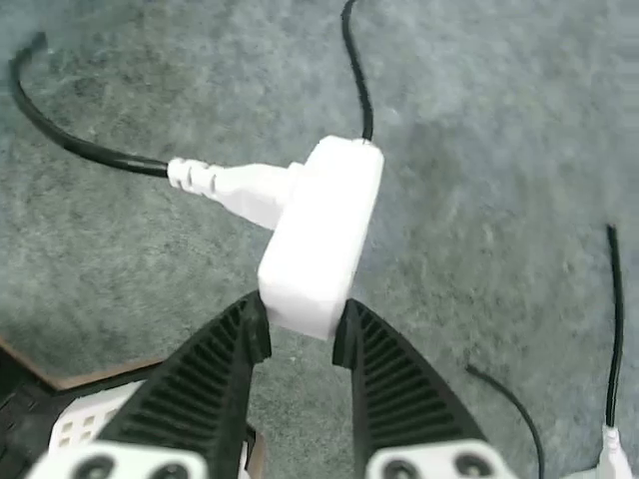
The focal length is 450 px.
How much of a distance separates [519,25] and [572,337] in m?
0.190

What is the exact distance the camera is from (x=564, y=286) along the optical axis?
0.916 feet

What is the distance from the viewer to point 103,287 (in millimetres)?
240

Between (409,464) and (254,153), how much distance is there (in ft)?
0.616

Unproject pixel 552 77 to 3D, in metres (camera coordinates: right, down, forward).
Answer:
(0.132, -0.088, 0.253)

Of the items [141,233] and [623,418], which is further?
[623,418]

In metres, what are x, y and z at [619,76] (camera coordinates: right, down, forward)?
(0.174, -0.091, 0.259)

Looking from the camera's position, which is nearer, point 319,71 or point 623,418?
point 319,71

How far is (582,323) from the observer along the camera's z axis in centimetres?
28.6

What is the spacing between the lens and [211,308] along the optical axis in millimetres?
251

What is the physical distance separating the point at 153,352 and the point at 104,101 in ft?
0.439

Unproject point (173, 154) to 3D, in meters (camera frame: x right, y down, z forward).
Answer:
(-0.072, -0.041, 0.231)

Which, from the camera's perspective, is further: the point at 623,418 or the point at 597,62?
the point at 623,418

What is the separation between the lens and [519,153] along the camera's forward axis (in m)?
0.259

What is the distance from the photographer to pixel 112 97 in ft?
0.731

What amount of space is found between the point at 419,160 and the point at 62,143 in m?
0.184

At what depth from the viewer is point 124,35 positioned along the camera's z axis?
218 millimetres

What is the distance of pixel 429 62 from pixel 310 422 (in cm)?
21.5

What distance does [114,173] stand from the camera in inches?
9.03

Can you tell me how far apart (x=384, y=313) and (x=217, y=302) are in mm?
96

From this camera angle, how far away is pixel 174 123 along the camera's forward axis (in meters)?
0.229
